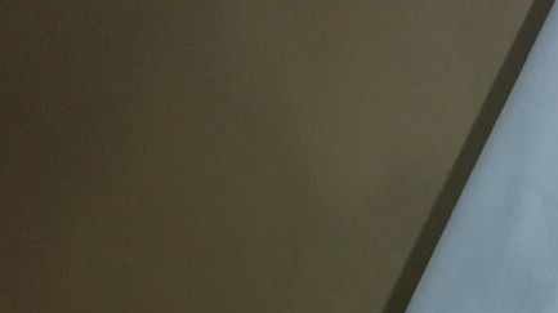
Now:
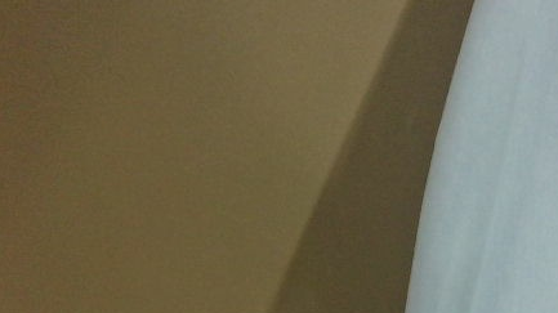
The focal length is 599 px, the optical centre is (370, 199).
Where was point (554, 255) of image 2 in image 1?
out of view
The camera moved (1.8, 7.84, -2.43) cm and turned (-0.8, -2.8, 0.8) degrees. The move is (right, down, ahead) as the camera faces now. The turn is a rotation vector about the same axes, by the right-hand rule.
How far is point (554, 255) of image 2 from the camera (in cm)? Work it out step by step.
In image 1: out of view, so can't triangulate
Depth ≈ 21.2 cm
